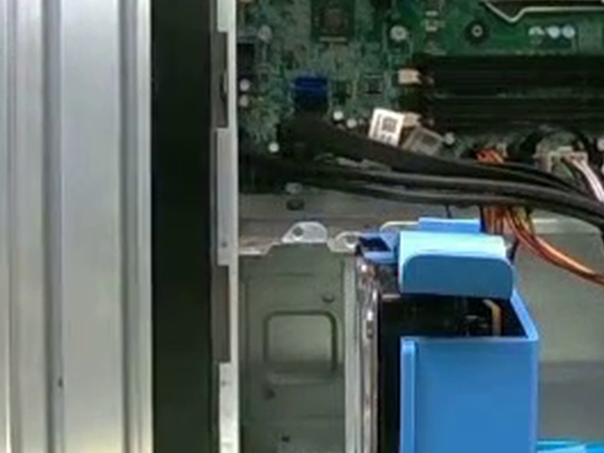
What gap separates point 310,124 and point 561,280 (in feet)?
0.542

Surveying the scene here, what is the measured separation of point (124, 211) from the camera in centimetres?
47.0

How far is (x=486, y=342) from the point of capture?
12.8 cm

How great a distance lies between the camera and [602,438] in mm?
456

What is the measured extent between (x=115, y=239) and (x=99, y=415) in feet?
0.294

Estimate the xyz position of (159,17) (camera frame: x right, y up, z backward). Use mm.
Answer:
(-45, 67, -291)

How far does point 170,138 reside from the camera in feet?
0.959

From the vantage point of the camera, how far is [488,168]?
37.6 cm

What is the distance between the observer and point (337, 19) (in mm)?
442

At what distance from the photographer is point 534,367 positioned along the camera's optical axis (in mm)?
129

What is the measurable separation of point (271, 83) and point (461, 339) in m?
0.331

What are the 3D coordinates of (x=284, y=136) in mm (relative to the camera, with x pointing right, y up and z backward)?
(-7, 42, -423)

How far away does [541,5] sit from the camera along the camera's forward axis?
0.434 metres

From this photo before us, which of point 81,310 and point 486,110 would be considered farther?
point 81,310

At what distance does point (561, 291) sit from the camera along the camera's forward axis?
1.497 ft

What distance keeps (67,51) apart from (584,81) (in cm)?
26.1

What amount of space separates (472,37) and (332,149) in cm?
11.0

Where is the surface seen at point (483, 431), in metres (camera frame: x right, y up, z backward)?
(0.026, -0.029, -0.128)

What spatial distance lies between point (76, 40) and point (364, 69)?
149 millimetres
